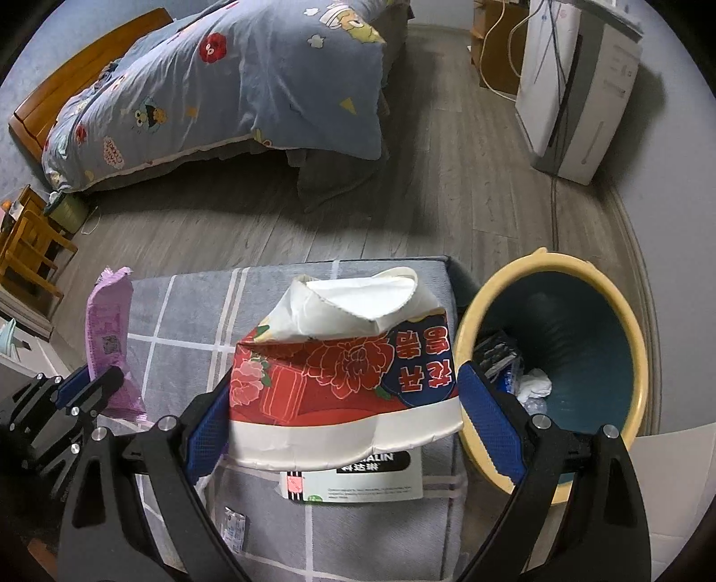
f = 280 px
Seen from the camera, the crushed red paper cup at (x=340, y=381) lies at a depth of 96 millimetres.
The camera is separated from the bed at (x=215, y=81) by 403 millimetres.
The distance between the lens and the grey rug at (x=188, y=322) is 313 millimetres.
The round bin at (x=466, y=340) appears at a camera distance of 224 millimetres.
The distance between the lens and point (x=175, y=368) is 288 millimetres.
